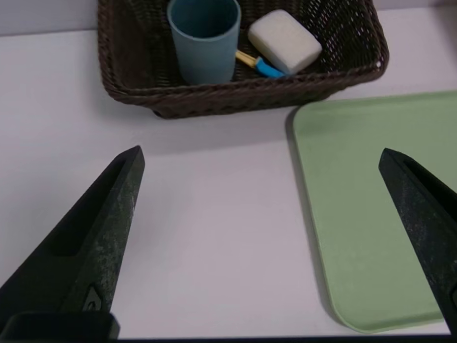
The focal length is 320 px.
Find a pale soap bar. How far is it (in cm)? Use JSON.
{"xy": [280, 37], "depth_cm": 41.5}
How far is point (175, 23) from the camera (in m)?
0.339
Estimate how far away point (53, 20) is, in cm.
44.3
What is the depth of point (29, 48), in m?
0.448
